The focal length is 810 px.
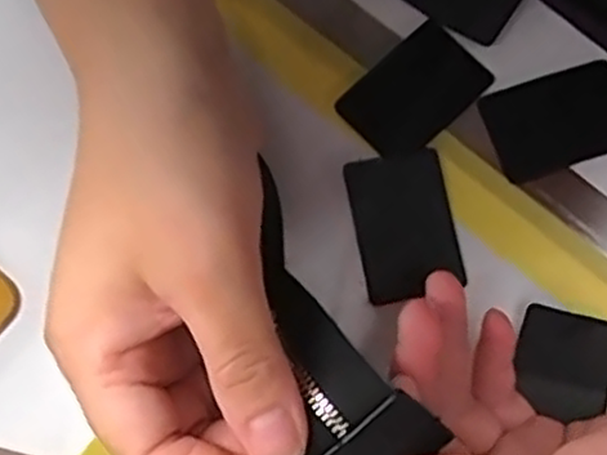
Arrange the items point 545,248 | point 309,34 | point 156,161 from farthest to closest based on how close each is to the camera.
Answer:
point 309,34 → point 545,248 → point 156,161

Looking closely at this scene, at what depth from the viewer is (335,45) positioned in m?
0.307

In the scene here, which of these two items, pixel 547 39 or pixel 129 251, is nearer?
pixel 129 251

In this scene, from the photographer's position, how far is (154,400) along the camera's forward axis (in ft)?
0.701

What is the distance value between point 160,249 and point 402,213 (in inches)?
4.53

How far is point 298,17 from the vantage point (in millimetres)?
310

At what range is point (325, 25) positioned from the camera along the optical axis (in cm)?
31.0

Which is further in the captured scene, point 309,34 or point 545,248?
point 309,34

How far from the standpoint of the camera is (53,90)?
1.012ft

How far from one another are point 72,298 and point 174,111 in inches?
2.13

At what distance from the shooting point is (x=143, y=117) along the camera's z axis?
0.684ft

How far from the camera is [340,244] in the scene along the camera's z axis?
0.956 ft

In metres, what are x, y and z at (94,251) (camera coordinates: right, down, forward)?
(-0.053, 0.006, 0.209)

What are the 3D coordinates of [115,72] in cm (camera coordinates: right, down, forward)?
(-4.9, -4.0, 21.5)

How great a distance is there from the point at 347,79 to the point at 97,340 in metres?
0.144

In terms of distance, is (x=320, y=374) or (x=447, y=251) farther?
(x=447, y=251)

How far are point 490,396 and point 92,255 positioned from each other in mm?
127

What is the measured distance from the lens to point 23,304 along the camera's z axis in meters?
0.291

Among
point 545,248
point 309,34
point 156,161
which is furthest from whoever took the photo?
point 309,34

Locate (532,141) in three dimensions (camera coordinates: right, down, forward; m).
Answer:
(0.085, -0.032, 0.293)

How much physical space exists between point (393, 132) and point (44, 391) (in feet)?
0.505

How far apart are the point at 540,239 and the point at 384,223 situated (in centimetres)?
5.6

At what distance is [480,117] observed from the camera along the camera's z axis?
11.67 inches
